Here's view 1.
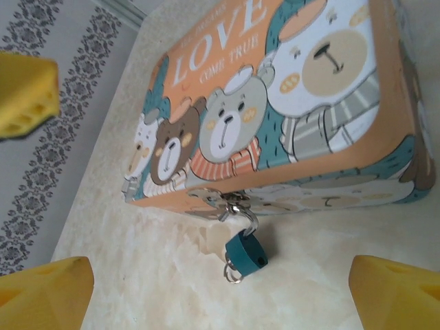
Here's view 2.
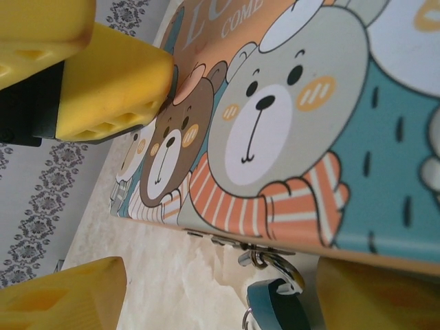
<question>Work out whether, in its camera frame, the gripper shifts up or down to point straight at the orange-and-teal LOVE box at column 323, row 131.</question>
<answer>Up from the camera's view.</answer>
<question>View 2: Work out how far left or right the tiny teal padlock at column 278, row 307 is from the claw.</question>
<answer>Should be 0.9 inches right.</answer>
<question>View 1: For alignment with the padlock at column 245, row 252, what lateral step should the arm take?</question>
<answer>About 0.6 inches right, I think.</answer>
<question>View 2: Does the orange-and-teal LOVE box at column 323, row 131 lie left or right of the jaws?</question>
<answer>Easy: right.</answer>
